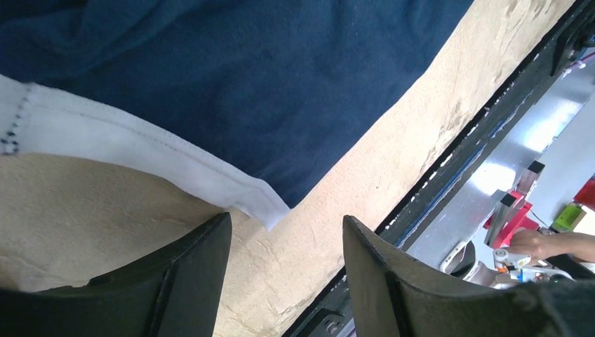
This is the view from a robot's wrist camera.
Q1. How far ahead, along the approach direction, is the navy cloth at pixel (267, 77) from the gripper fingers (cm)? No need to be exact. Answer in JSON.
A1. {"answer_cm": 2}

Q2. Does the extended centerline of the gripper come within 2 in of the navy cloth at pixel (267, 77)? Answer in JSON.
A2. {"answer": false}

